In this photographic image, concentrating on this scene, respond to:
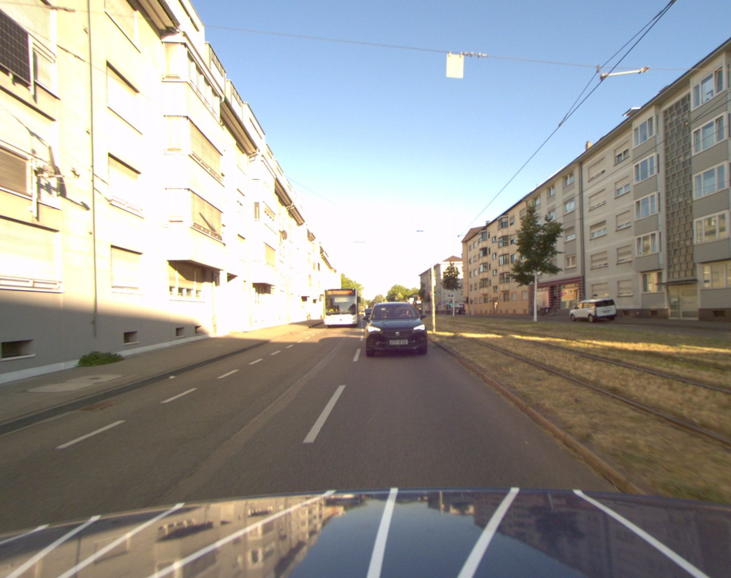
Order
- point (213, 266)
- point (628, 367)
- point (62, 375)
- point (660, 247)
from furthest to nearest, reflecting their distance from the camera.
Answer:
point (660, 247)
point (213, 266)
point (62, 375)
point (628, 367)

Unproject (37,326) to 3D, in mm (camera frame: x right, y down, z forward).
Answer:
(-7340, 871, 8704)

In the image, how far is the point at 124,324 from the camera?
1156 centimetres

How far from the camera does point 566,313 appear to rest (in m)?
36.2

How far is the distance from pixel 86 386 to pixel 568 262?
4018 cm

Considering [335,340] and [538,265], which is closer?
[335,340]

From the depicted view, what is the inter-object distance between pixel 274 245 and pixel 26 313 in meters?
19.0

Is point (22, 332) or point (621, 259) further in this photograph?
point (621, 259)

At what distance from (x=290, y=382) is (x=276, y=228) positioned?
25.1m

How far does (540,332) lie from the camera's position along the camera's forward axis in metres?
15.5

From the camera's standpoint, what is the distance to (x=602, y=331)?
14.3 m

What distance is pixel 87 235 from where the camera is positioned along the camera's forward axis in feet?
33.6

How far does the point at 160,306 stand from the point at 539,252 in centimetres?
2175

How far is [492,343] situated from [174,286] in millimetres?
12368

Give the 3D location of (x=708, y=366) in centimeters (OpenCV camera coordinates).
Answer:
(690, 155, 650)

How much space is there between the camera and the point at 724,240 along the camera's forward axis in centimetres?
1868

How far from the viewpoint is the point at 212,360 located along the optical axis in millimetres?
11504

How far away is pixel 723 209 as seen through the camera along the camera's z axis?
18.8m

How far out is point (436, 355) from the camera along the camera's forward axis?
10.8 metres

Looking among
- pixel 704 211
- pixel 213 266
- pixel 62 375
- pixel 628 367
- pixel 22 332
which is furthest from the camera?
pixel 704 211

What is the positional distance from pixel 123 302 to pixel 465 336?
12306 millimetres

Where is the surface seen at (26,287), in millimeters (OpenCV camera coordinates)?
(-7374, 12, 8526)

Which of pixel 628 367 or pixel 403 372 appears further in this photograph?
pixel 403 372
